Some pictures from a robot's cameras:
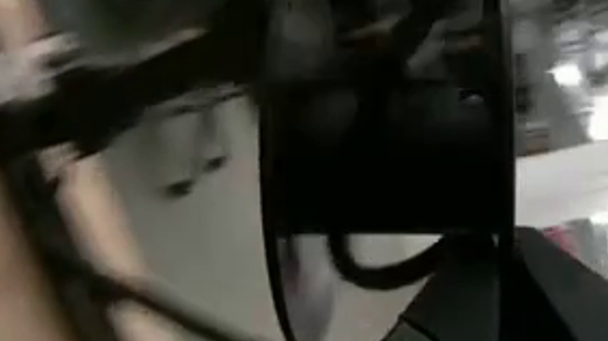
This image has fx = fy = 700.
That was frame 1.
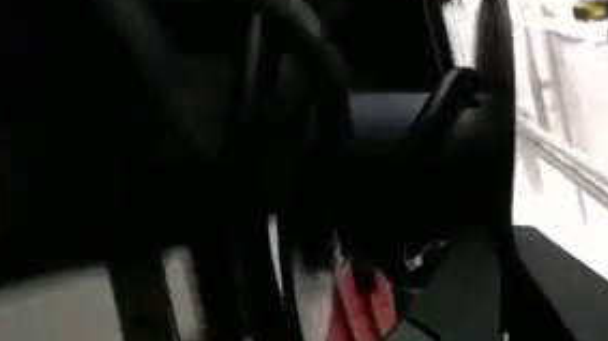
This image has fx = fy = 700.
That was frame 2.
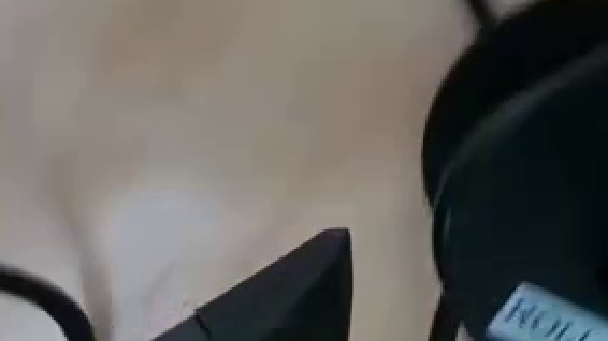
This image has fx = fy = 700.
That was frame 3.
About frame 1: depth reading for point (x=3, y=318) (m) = 0.8
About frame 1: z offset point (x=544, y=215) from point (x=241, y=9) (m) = 4.9
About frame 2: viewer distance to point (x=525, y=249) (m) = 0.1
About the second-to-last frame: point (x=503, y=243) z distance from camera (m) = 0.1
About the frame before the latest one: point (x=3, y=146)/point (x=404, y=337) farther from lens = point (x=3, y=146)
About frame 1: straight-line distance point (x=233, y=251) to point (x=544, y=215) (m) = 3.2
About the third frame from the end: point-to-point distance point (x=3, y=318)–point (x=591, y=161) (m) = 5.2
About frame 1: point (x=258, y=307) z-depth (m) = 3.3
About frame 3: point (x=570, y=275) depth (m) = 0.1
